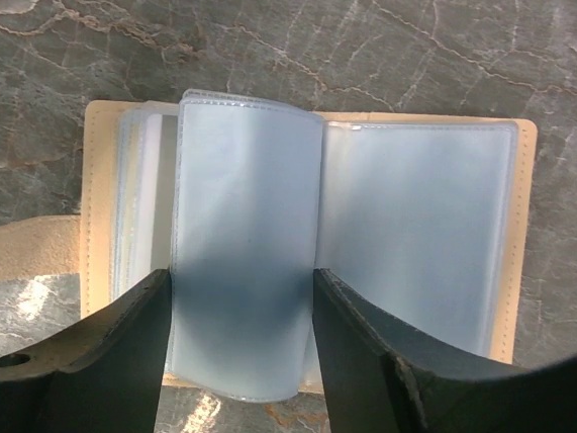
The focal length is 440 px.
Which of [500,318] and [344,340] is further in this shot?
[500,318]

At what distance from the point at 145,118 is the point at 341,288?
0.086 meters

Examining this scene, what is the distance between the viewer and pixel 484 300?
170 mm

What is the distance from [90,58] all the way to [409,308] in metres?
0.148

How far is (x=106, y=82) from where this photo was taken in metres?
0.154

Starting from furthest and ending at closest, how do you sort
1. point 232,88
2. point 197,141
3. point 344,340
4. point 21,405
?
1. point 232,88
2. point 197,141
3. point 344,340
4. point 21,405

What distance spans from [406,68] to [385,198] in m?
0.049

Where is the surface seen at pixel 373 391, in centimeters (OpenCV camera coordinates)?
(1.5, 3.2, 8.0)

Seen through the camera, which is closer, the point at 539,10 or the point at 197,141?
the point at 197,141

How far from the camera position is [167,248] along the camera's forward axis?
0.491 feet

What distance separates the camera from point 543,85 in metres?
0.173

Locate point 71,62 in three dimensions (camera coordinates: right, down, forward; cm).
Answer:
(-7.9, -5.6, 15.2)

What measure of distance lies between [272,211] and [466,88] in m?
0.089

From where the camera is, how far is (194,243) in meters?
0.139

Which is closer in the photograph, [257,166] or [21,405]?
[21,405]

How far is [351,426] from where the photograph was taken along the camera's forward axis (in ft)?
0.315

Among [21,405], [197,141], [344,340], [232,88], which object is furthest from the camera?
[232,88]

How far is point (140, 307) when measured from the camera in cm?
10.3

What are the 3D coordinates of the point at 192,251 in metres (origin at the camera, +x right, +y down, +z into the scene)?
(-0.031, 0.011, 0.139)

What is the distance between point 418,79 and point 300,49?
0.148 ft

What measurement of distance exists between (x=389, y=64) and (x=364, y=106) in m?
0.018

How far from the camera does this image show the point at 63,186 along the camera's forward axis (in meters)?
0.154

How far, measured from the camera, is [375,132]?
16.0 cm
